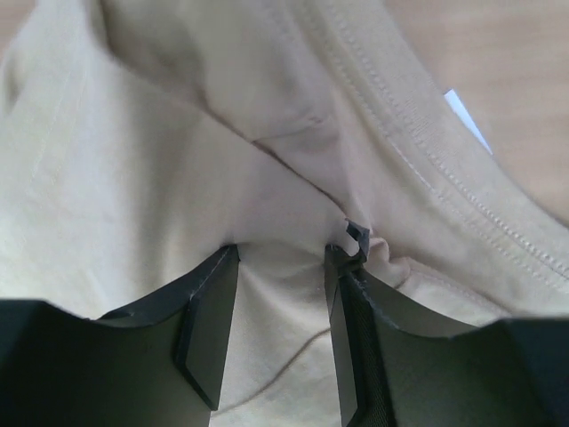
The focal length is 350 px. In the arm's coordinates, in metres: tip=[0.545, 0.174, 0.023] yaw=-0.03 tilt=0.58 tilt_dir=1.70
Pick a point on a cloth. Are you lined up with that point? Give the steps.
Cloth: at (174, 129)
Where the gripper would land: (279, 255)
Error right in the image ≈ -0.040 m
Error up in the image ≈ 0.052 m
Image right, in the arm's axes = (cos(yaw), sin(yaw)) = (cos(-0.03), sin(-0.03)) = (1.000, -0.030)
Image up, in the arm's axes = (-sin(yaw), cos(yaw)) = (0.030, 1.000)
Move = error right * image right + error up * image up = -0.040 * (1.000, -0.030) + 0.052 * (0.030, 1.000) = (-0.038, 0.053) m
New position = tip + move = (0.545, 0.174) + (-0.038, 0.053) = (0.507, 0.227) m
Length of the move = sqrt((-0.038)^2 + 0.053^2) = 0.065 m
Lined up (within 0.02 m)? 0.065 >= 0.02, so no
